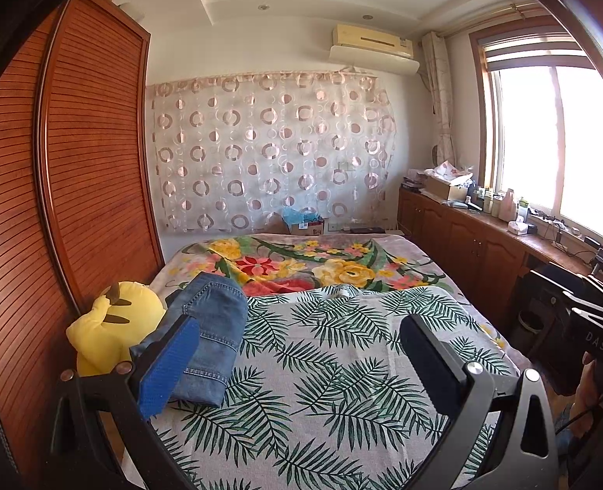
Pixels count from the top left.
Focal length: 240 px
Input: What's the depth of the pants seen at (212, 339) in this frame? Use millimeters.
Output: 323 millimeters
Input: The yellow plush toy seen at (107, 331) — depth? Use millimeters.
Output: 414 millimeters
Input: How much distance separates the camera from the bed seen at (430, 261)? Use millimeters.
Output: 1200 millimeters
Input: How far is the leaf-print sheet seen at (344, 378) from me, looking through this camera? Use millimeters.
Output: 327 millimeters
Input: Tell me the distance between the camera and the surface at (338, 200). Use millimeters.
Output: 2130 millimeters
Input: Is the surface at (309, 86) at less than 4000 millimeters from the camera? Reply YES or NO.
Output: YES
Input: How far is the surface at (209, 82) from me, looking through this camera? Use millimeters.
Output: 1605 millimeters
